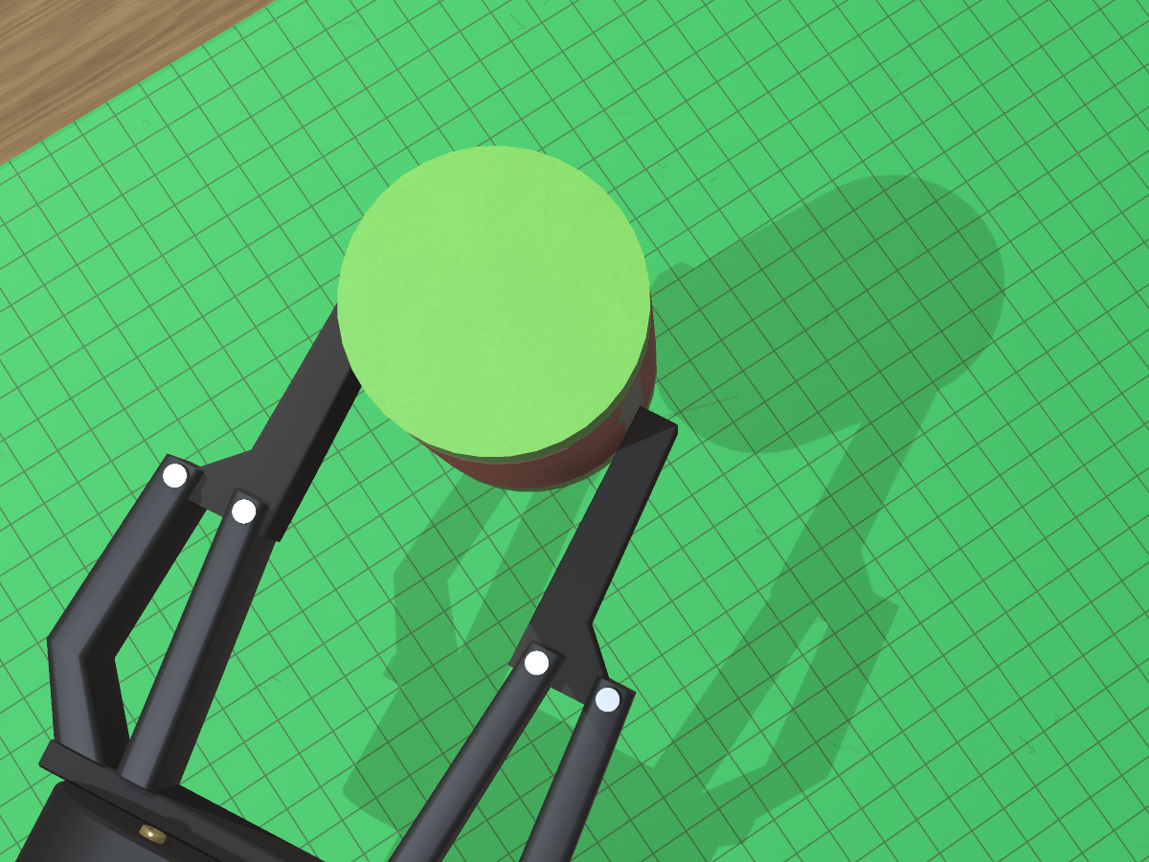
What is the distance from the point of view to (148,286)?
69.4 cm

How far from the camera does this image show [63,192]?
2.296 feet

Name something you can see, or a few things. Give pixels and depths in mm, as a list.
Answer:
- bottle (502,316): 404 mm

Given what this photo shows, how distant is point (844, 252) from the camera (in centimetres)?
70.4

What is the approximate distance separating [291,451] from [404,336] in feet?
0.22

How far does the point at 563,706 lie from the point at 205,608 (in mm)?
226

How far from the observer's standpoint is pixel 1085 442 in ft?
2.27

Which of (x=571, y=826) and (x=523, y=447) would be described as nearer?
(x=523, y=447)

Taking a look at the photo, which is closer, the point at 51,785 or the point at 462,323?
the point at 462,323

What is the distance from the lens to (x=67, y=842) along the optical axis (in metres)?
0.44

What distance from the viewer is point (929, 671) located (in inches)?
26.63

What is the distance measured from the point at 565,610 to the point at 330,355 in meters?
0.07

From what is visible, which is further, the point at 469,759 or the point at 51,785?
the point at 51,785

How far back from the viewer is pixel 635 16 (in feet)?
2.36

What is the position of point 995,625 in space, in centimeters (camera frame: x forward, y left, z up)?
(68.0, -11.8, -5.5)

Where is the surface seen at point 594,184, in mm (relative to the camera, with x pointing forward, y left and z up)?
(405, -3, 41)

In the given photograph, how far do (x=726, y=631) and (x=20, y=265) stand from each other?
22.7 centimetres

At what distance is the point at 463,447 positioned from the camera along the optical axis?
0.40 metres
